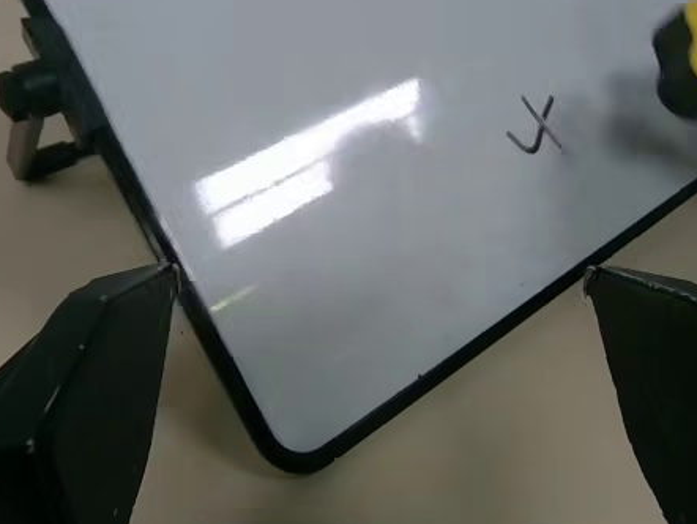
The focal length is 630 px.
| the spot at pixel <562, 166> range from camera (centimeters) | 20.9 |
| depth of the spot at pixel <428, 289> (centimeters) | 17.8 |
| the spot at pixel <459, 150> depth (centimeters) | 19.4 |
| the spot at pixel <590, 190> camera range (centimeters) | 21.2 |
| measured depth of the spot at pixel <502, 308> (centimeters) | 18.5 |
